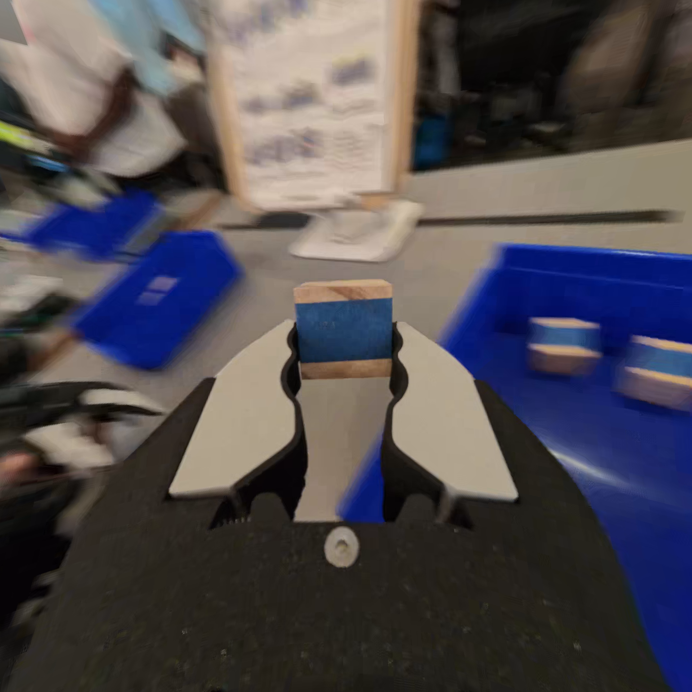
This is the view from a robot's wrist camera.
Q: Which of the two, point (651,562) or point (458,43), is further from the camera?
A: point (458,43)
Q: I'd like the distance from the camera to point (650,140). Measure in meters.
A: 1.41
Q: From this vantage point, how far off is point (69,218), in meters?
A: 1.37
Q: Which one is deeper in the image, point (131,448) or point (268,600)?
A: point (131,448)
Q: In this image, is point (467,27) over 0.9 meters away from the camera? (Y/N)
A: Y
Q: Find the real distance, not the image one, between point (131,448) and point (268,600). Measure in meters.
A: 0.54
